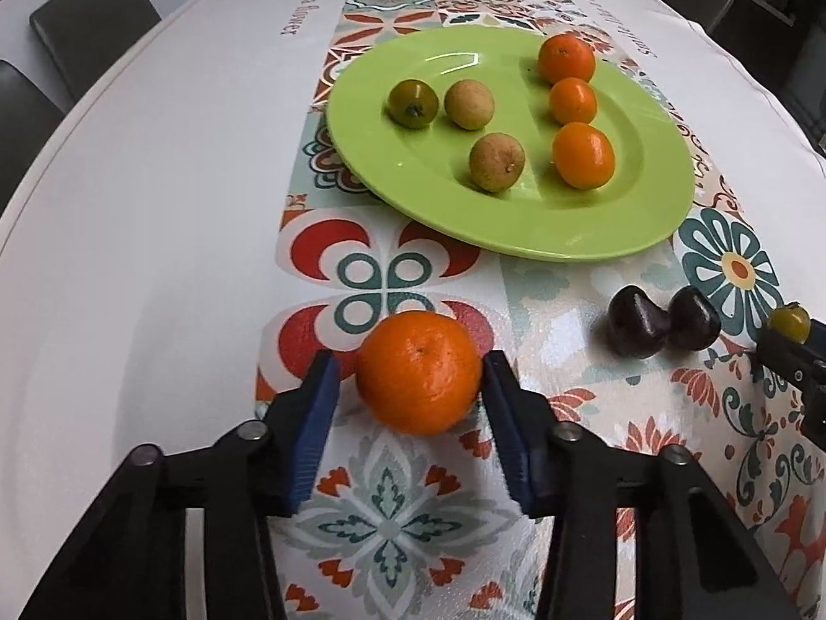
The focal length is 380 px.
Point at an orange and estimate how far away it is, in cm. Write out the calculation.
Location: (418, 368)
Opposite edges: (356, 363), (480, 381)
Apparent size = √((480 − 356)² + (381 − 363)²) = 125 px
Actual size ≈ 3.7 cm
Depth = focal length × actual size ÷ apparent size = 380 × 3.7 ÷ 125 = 11.2 cm
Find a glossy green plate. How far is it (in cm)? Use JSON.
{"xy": [415, 169], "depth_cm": 17.4}
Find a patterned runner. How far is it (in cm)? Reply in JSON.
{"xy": [412, 545], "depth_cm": 10.2}
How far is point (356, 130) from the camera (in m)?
0.184
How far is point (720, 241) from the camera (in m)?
0.172
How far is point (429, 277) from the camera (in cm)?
15.9
